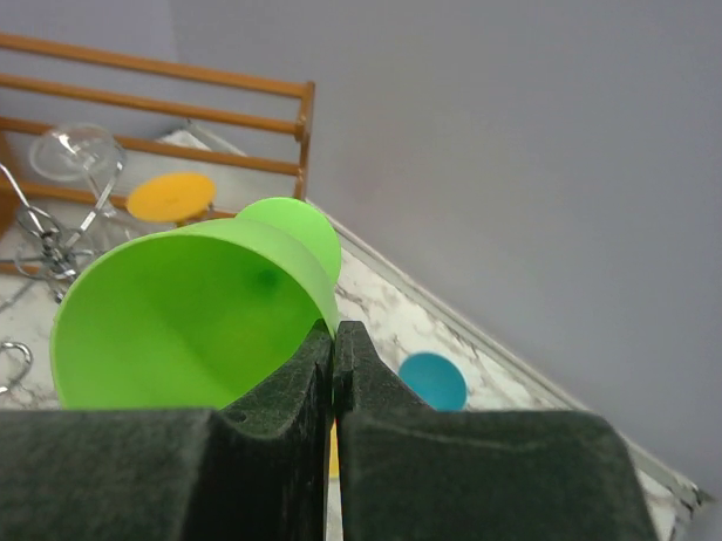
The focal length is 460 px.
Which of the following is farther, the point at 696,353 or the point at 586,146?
the point at 696,353

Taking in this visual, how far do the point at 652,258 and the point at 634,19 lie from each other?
0.855 ft

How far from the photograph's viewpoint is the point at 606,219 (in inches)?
21.51

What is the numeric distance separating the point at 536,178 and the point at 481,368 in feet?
1.030

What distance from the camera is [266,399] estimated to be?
0.084 m

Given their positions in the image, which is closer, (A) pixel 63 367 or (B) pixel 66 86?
(A) pixel 63 367

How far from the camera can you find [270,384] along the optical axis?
0.302 ft

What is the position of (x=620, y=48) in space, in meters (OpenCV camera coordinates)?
(0.253, -0.216, 0.445)

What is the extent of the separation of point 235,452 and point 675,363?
69.8cm

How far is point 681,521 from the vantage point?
0.640 metres

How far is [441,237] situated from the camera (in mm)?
737

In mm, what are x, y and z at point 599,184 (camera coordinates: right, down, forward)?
(275, -99, 529)

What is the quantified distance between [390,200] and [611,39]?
0.391 meters

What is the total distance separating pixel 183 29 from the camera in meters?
0.872

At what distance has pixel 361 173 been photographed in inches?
30.52

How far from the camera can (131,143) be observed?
0.693 m

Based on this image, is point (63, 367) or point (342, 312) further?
point (342, 312)

